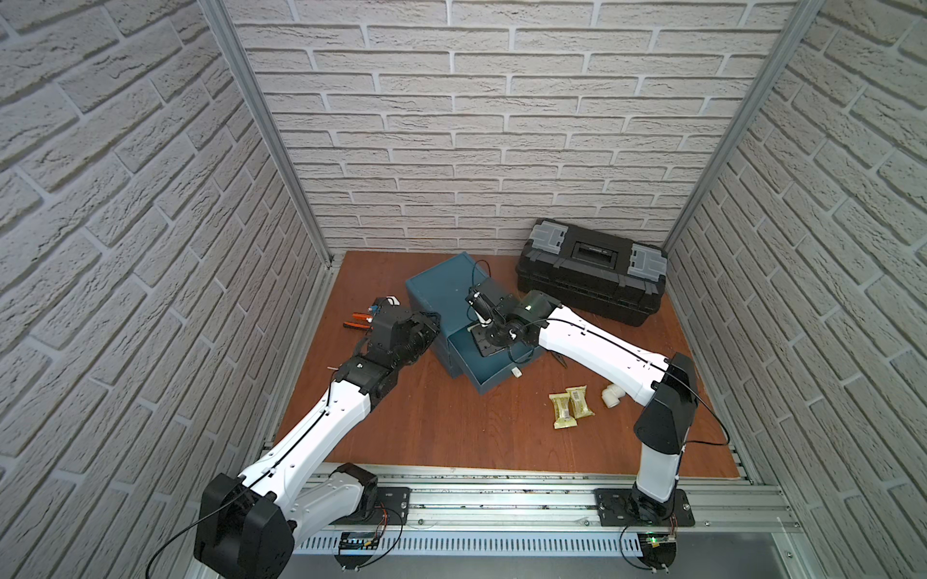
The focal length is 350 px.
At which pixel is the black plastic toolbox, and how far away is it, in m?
(596, 271), 0.970 m
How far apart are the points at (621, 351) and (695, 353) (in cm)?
72.2
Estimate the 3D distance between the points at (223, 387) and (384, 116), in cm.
74.2
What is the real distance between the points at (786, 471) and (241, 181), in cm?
138.9
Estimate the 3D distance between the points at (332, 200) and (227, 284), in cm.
43.5
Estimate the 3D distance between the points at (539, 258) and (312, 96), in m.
0.713
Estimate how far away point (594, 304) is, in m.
1.001
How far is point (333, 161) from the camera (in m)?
0.993
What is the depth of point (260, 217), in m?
0.887
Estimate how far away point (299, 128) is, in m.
0.917
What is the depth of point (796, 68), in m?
0.748
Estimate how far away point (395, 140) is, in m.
0.944
